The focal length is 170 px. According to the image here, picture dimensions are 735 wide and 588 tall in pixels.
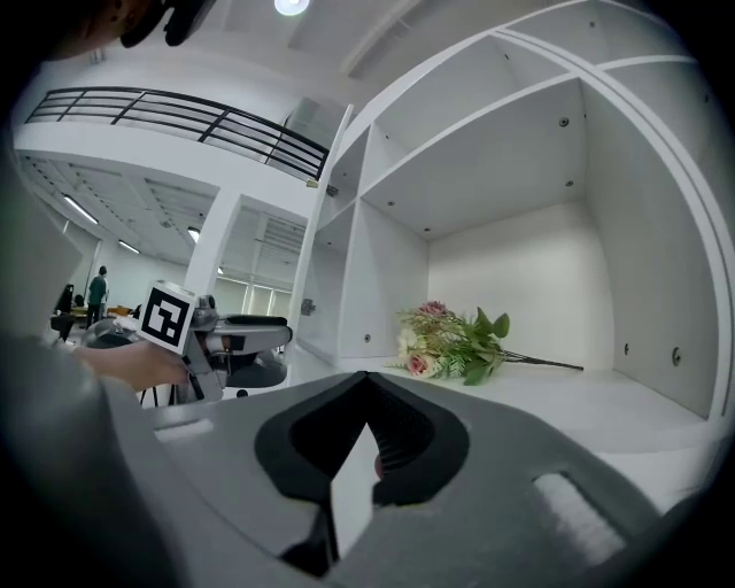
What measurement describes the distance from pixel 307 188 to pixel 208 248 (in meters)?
1.158

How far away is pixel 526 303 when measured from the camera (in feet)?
0.820

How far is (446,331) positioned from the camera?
8.18 inches

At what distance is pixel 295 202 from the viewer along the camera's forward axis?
161.2cm

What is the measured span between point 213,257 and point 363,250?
1536 millimetres

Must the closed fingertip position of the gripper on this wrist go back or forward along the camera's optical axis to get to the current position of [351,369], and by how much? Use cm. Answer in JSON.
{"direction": "forward", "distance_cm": 13.5}

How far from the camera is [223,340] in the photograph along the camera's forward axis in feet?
0.561

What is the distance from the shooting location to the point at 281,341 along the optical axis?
0.229 metres

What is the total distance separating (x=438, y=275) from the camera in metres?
0.418

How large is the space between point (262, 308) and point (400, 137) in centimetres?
549.9

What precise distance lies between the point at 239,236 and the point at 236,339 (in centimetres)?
293.9

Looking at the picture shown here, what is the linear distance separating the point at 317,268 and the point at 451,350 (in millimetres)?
466

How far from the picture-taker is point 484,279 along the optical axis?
32.4cm

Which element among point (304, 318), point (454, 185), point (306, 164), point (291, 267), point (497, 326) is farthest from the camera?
point (291, 267)

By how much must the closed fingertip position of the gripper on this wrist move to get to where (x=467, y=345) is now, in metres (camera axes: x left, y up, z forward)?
(-0.137, -0.018, 0.095)

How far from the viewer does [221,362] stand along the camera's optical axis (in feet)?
0.629

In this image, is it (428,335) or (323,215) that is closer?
(428,335)

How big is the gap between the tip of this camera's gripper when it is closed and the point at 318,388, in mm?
32

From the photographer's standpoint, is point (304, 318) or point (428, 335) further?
point (304, 318)

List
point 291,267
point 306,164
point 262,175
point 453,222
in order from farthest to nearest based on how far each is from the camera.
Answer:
1. point 291,267
2. point 306,164
3. point 262,175
4. point 453,222

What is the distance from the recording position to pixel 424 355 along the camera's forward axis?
19.5 centimetres

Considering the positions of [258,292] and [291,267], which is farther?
[258,292]

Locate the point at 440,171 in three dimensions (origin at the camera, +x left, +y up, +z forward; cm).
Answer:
(-11.6, 18.9, 23.4)

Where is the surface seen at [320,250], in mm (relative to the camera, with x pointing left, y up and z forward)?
(156, 131, 561)

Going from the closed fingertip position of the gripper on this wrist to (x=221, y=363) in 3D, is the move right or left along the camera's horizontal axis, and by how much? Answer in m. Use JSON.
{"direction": "left", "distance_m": 0.199}

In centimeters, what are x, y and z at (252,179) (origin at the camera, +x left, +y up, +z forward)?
(112.1, 107.2, 133.6)

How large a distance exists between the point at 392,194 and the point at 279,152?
2389 millimetres
